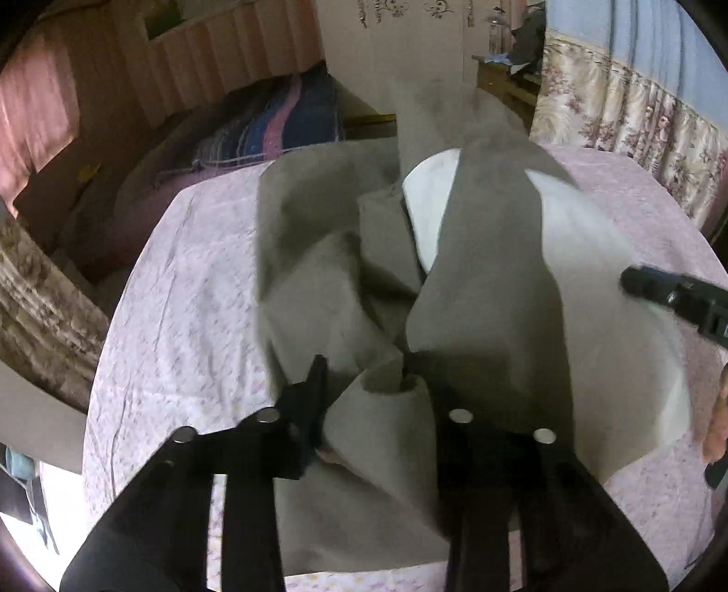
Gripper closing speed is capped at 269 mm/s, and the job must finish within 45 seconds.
> Checking: how far is the point at (452, 66) from my camera right now?
Around 178.7 cm
> For this image, determine the depth of the point at (370, 56).
Around 172.4 cm
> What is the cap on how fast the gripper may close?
The gripper's closing speed is capped at 269 mm/s.
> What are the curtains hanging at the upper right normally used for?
They are normally used to cover a window or opening for privacy and to block light.
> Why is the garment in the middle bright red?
It isn't red; it's grey-green and white.
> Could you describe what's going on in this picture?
A wide-angle view looks down at a crumpled grey-green and white piece of fabric lying on a pale, patterned surface, with black gripper jaws in the foreground. Part of a hand and a black device show at the right edge. Behind are curtains, a dark striped blanket and some furniture in what looks like a home.
